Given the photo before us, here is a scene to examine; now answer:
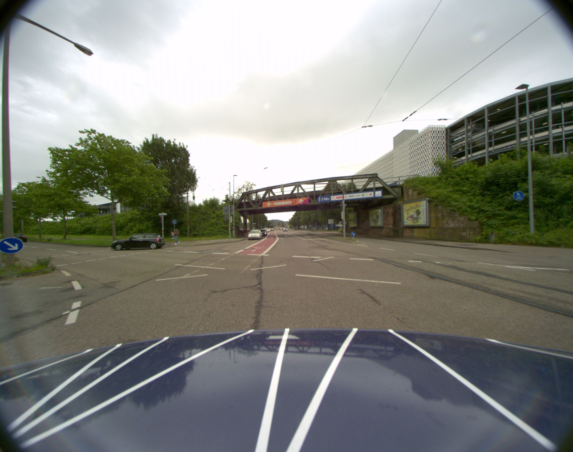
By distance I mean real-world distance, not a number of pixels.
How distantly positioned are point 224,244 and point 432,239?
69.5ft

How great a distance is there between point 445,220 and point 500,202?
3.65 metres

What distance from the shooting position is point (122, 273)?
811 cm

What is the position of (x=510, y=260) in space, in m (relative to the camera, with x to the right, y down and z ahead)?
(10.31, 1.50, 9.30)

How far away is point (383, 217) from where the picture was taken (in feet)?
91.5

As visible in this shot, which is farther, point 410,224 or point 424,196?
point 410,224

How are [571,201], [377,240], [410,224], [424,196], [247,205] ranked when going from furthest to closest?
[247,205] → [377,240] → [410,224] → [424,196] → [571,201]

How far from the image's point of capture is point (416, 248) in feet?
49.3

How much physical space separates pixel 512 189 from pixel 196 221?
37.0 m

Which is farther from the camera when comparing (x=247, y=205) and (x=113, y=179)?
(x=247, y=205)

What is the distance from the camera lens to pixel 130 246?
1692cm

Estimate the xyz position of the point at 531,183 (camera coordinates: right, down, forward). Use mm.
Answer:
(15510, -2864, 12823)

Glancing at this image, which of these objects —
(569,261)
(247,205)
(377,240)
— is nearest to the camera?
(569,261)

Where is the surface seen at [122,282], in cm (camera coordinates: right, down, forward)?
(-562, 184, 684)

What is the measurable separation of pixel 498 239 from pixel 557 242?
266 cm

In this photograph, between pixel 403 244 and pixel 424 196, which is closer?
pixel 403 244

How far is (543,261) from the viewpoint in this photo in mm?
9069

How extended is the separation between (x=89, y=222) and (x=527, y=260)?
289 ft

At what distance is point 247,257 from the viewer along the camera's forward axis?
11.8 metres

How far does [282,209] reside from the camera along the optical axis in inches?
1563

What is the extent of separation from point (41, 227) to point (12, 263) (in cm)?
4444

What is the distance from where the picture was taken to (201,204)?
3938 cm

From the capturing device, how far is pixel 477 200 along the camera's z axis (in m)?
17.2
